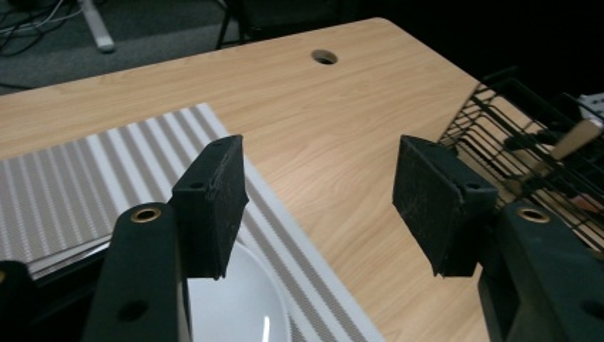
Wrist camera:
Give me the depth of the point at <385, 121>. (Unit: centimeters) approximately 47.2 centimeters
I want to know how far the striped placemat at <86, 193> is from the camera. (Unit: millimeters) approximately 319 millimeters
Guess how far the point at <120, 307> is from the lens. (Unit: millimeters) approximately 50 millimeters
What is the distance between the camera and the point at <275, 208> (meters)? approximately 0.343 meters
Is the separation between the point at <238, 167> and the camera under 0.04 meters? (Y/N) N
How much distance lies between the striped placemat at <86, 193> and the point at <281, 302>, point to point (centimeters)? approximately 23.2 centimeters
